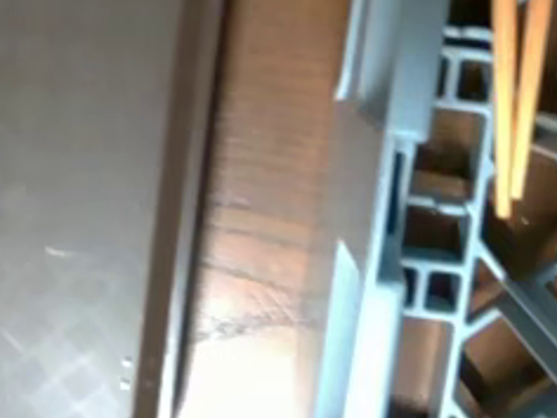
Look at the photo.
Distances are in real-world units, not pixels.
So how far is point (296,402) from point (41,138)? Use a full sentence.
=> The distance from point (296,402) to point (41,138) is 126 millimetres.
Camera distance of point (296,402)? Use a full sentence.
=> Point (296,402) appears at a camera distance of 273 millimetres.
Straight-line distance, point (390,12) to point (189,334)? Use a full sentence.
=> Going straight from point (390,12) to point (189,334) covers 143 millimetres.
